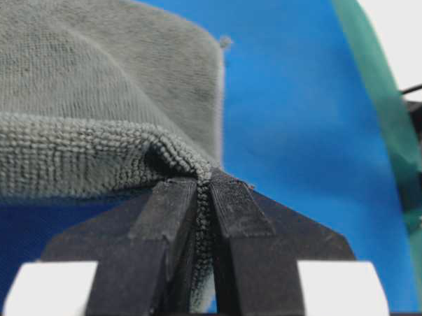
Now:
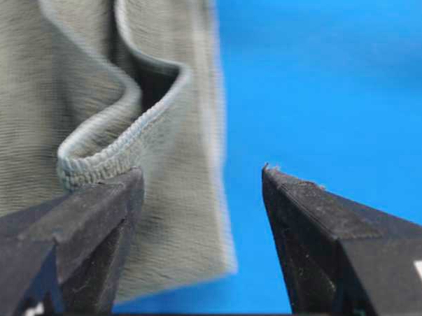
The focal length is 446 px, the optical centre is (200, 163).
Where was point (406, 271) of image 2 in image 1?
on the gripper
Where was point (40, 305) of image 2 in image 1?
on the gripper
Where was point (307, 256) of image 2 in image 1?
on the gripper
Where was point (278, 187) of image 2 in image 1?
on the gripper
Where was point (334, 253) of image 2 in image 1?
on the gripper
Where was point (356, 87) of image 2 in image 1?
hidden
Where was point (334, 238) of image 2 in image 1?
on the gripper
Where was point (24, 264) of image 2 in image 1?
on the gripper
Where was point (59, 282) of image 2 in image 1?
on the gripper
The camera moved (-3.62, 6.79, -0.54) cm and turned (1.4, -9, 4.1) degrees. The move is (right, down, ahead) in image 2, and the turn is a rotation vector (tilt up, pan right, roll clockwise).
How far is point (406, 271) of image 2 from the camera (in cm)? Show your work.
In image 1: it moves with the camera, so can't triangulate
Depth ≈ 8.8 cm
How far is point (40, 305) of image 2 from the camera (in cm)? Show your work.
In image 1: it moves with the camera, so can't triangulate
Depth ≈ 8.8 cm
